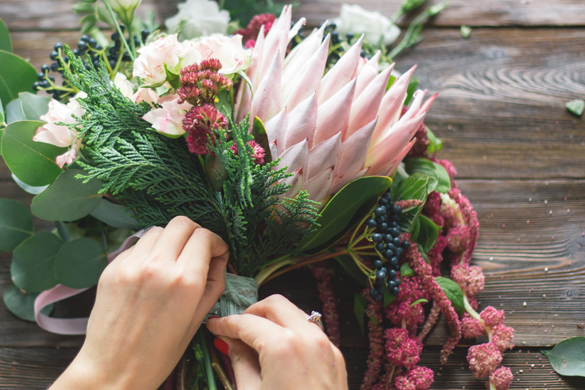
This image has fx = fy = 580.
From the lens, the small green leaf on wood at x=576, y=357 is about 51 cm away.
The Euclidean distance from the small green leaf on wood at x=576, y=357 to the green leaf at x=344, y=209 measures 28 cm.
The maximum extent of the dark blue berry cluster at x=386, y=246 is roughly 8 cm.
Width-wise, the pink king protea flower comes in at 12 cm.
